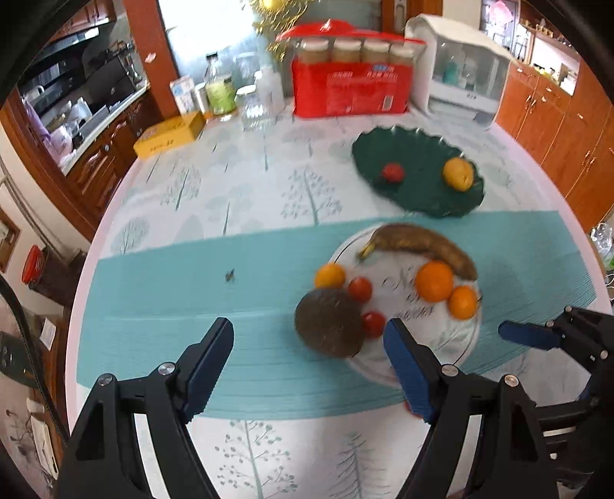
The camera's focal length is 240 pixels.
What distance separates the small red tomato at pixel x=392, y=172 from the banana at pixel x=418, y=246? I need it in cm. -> Approx. 12.9 cm
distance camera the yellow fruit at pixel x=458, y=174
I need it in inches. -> Approx. 11.6 in
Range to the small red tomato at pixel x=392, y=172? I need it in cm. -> Approx. 31.4 cm
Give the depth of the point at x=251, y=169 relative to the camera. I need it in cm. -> Approx. 38.6 cm
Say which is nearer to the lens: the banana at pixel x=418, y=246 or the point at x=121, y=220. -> The banana at pixel x=418, y=246
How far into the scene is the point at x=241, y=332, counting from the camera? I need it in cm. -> Approx. 24.2 cm
